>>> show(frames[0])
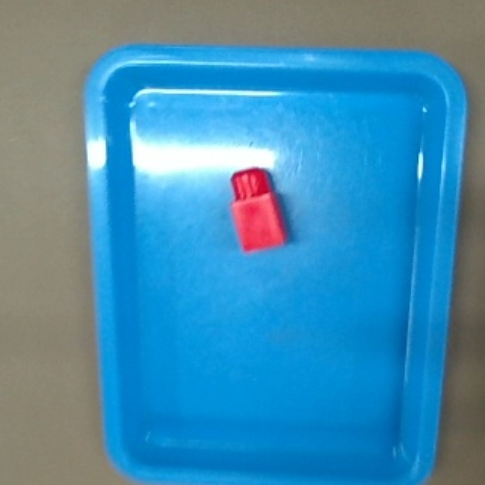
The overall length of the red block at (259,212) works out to 5.7 cm.
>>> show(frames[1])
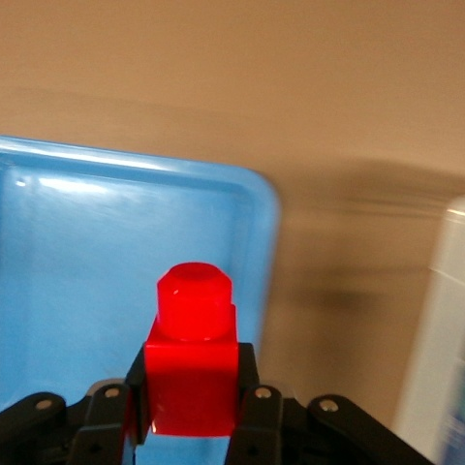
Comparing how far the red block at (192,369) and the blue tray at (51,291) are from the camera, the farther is the blue tray.
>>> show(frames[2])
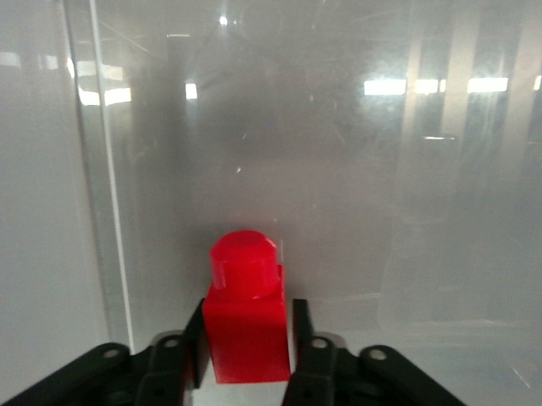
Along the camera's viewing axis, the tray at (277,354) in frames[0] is 47.3 cm out.
